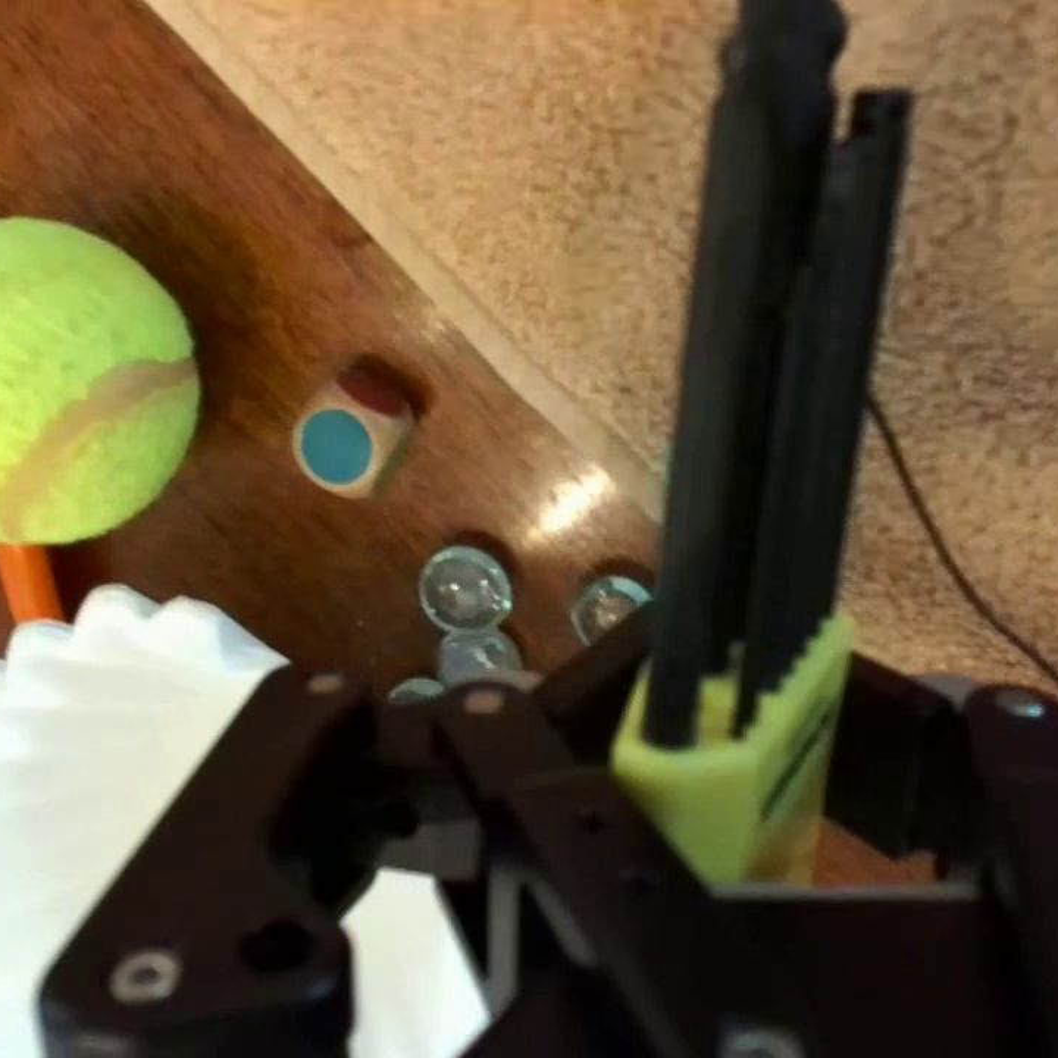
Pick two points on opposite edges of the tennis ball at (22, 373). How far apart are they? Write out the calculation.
True span ≈ 6.1 cm
Endpoints: (22, 219), (22, 542)
Span in pixels = 542 - 219 = 323 px
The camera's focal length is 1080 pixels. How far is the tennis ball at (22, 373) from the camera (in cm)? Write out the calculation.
Depth = focal length · true span / span in pixels = 1080 · 6.1 / 323 = 20.4 cm
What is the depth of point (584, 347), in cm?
21.2
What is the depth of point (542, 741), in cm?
11.7
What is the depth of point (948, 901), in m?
0.092
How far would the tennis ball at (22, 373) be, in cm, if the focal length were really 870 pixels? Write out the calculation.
Depth = focal length · true span / span in pixels = 870 · 6.1 / 323 = 16.4 cm
